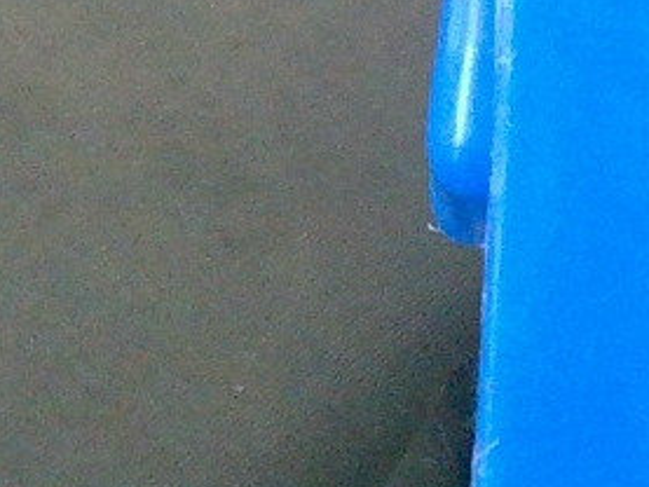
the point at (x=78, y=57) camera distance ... 0.475 m
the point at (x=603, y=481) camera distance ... 0.060 m
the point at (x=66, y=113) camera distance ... 0.453 m
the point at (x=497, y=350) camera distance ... 0.062 m
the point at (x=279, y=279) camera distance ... 0.394 m
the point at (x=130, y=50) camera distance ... 0.478 m
